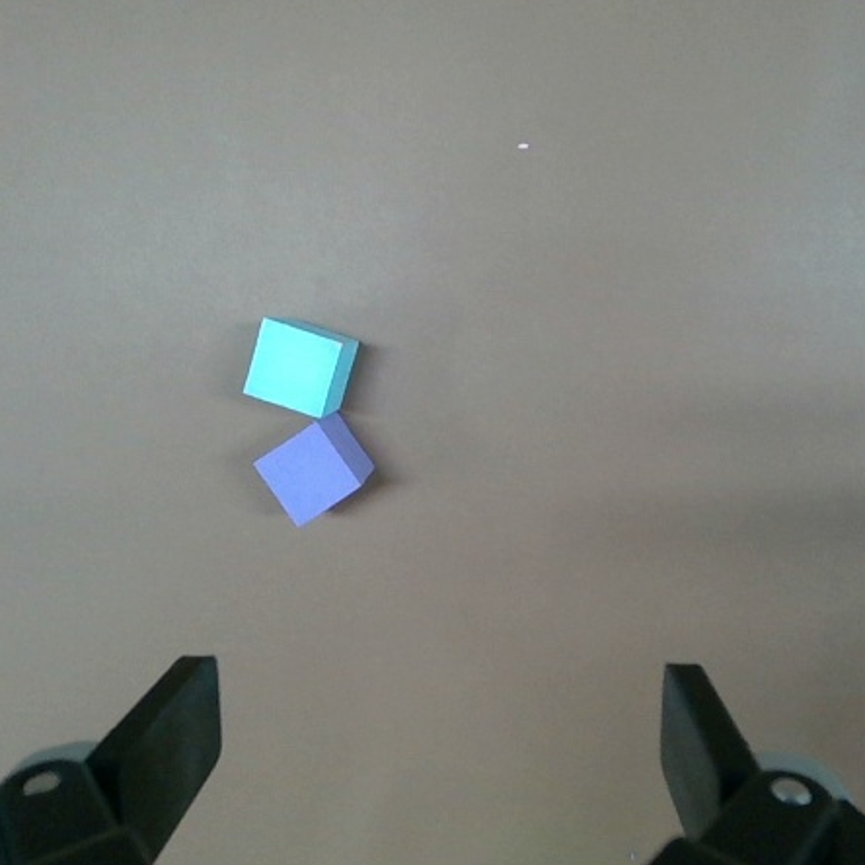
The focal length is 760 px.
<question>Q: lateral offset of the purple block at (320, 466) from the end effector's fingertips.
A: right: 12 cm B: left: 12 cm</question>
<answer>B</answer>
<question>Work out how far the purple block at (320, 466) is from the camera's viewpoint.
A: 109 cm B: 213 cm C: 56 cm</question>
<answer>C</answer>
